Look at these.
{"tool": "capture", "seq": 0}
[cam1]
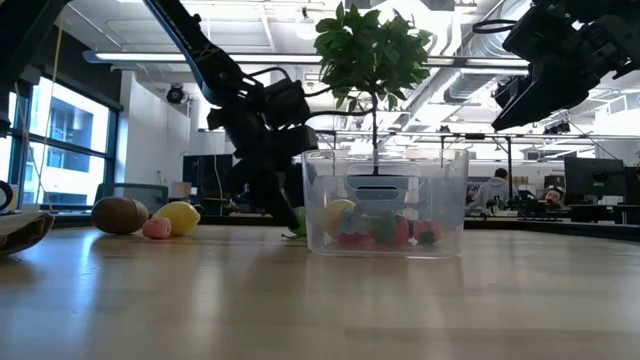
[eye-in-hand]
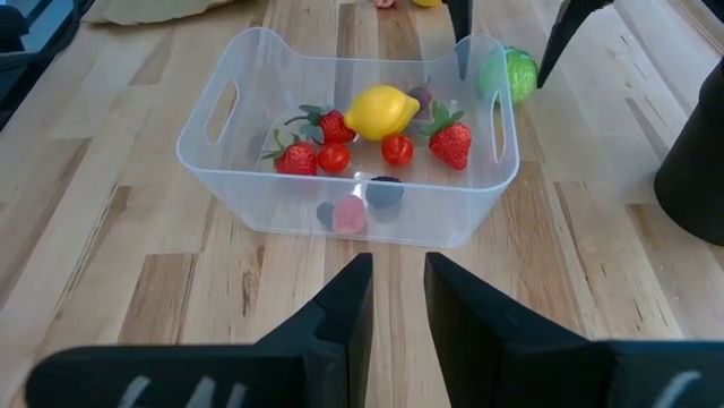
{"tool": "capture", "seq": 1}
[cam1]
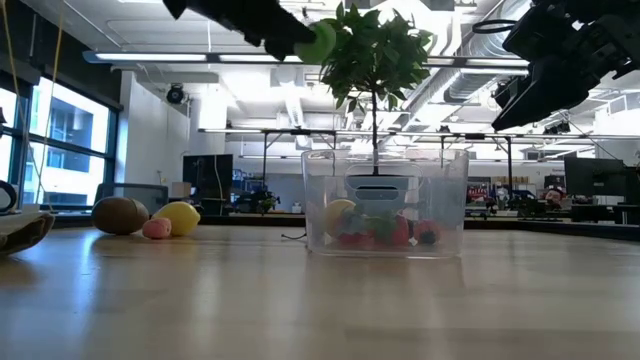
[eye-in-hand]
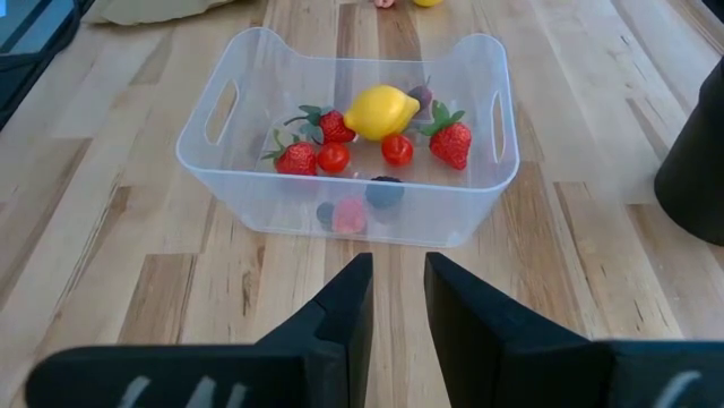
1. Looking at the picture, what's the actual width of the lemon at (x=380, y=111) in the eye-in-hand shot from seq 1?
approximately 4.5 cm
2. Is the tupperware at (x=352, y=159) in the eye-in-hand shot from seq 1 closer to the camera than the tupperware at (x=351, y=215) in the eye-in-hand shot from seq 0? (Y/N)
N
